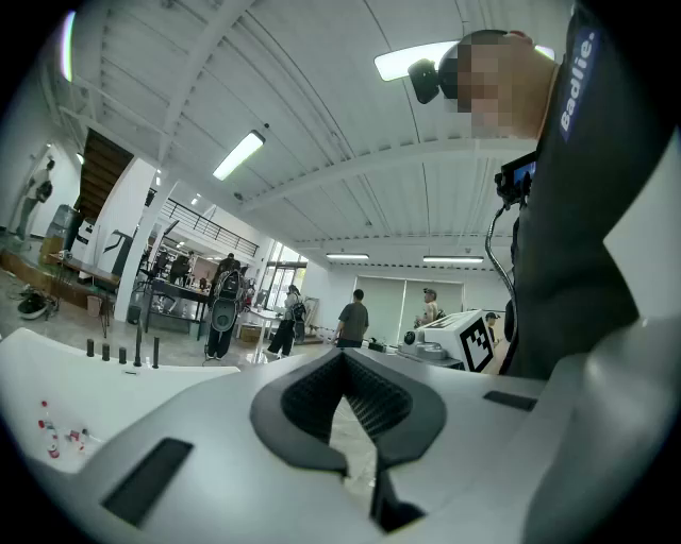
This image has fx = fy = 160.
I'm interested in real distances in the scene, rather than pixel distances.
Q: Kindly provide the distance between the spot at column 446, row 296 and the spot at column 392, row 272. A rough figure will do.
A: 6ft.
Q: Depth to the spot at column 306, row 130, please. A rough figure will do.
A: 5ft.
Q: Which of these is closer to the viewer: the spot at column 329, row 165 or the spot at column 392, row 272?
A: The spot at column 329, row 165.
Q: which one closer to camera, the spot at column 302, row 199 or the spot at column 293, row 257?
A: The spot at column 302, row 199.
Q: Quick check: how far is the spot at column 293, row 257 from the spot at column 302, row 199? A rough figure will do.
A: 11ft.
